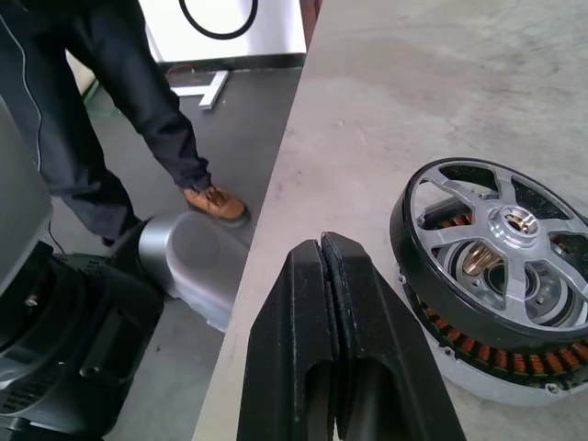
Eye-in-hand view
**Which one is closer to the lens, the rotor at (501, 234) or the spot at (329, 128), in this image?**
The rotor at (501, 234)

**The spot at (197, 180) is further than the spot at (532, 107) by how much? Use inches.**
31.7 inches

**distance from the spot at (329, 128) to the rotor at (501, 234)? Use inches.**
6.3 inches

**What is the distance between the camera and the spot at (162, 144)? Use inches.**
37.5 inches

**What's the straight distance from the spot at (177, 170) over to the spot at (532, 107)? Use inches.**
35.9 inches

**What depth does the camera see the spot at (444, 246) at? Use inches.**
5.5 inches

